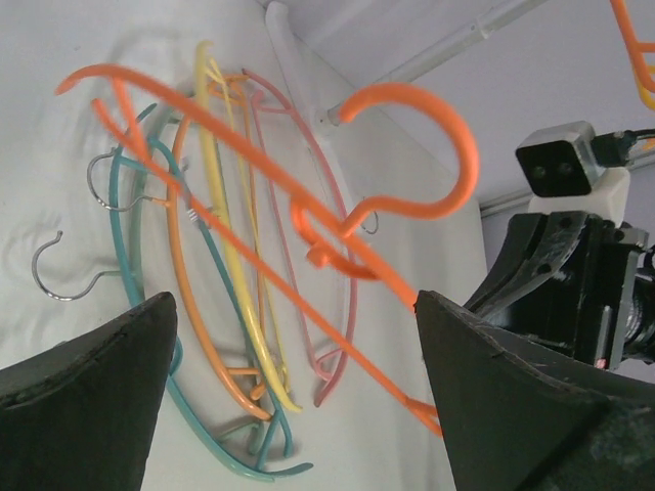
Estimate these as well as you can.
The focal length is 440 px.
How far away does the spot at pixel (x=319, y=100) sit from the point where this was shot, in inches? Close to 26.4 inches.
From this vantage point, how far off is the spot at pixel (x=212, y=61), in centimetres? I'd estimate 51.9 centimetres.
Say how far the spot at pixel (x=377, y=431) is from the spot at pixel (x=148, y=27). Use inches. It comes to 21.6 inches.
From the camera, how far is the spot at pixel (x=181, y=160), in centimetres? Around 44.9 centimetres.
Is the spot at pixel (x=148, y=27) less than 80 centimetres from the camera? Yes.
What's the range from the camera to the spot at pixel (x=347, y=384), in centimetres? Estimated at 54.5 centimetres.
